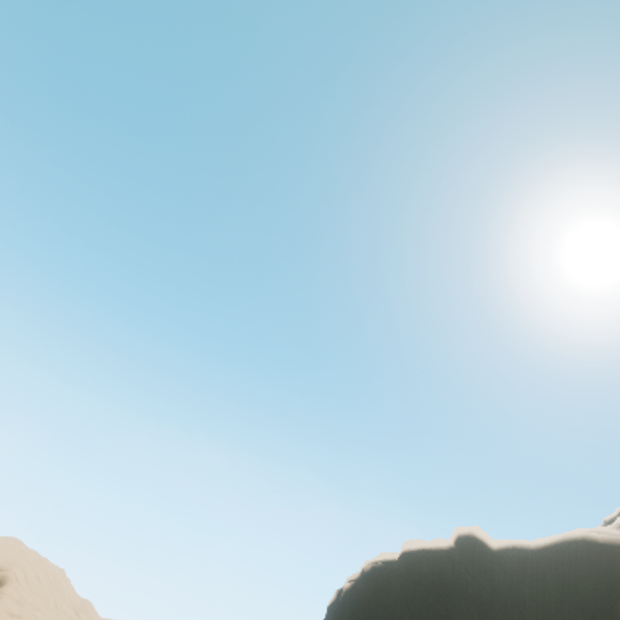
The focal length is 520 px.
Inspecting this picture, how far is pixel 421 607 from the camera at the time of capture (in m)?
30.3

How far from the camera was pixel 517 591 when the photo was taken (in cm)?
2781

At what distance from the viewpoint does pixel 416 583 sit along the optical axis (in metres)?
31.8

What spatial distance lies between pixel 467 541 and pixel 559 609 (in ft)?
21.6

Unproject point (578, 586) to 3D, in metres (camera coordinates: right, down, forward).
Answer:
(14.39, 14.76, 24.74)

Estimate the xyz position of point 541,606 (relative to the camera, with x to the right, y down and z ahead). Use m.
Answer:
(13.17, 16.74, 26.27)

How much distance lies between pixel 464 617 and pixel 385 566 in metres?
7.34

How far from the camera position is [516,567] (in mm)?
28412

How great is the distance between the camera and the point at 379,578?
34.3m

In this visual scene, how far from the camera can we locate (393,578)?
33523 millimetres

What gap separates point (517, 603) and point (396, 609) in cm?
790

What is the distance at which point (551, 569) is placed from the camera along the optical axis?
26.5 metres

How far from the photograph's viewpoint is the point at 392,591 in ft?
107

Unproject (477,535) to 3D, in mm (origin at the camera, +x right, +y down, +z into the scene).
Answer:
(10690, 14287, 30233)

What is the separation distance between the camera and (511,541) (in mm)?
29122

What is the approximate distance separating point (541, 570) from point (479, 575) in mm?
4269

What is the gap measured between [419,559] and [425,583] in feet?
6.27

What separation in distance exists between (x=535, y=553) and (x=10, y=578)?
7801 centimetres
